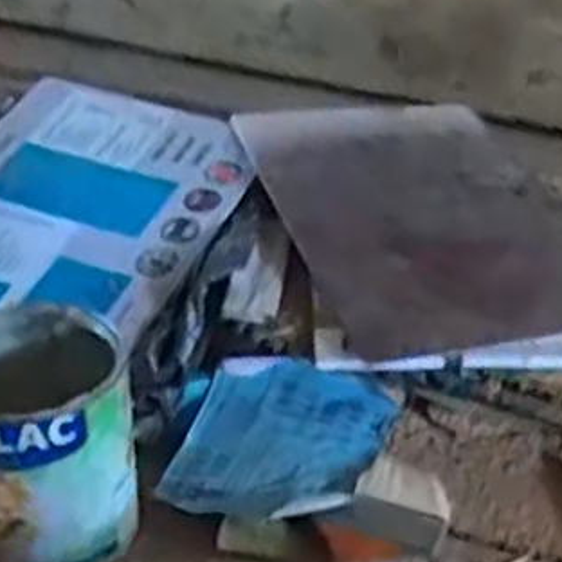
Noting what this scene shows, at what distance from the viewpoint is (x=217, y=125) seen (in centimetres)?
83.2

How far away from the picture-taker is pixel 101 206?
0.765 metres

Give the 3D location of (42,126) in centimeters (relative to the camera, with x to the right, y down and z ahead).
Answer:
(-17.7, -11.3, 83.4)

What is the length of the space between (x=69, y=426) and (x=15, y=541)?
0.249 ft

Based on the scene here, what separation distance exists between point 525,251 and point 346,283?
124mm

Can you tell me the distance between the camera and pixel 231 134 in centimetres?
82.6

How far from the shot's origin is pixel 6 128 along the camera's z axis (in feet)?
2.746

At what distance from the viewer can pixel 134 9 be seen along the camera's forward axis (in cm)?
120.6

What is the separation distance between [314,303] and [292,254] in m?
0.053

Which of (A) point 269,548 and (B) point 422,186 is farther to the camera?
(B) point 422,186

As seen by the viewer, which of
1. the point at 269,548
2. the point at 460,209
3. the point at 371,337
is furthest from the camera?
the point at 460,209

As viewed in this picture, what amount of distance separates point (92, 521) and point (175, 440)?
110 millimetres

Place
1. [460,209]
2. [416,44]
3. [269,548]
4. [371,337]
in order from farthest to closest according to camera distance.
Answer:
1. [416,44]
2. [460,209]
3. [371,337]
4. [269,548]

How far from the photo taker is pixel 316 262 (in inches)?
27.63

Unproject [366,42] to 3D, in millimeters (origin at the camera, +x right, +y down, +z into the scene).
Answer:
(87, -239, 1114)

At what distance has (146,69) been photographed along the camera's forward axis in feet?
4.020

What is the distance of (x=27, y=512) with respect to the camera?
530 millimetres

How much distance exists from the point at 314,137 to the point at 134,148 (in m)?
0.132

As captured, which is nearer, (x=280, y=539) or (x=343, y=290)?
(x=280, y=539)

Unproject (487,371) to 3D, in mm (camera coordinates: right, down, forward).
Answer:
(121, 53, 627)

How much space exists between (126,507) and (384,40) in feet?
2.215

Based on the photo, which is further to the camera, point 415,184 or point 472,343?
point 415,184

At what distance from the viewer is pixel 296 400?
661mm
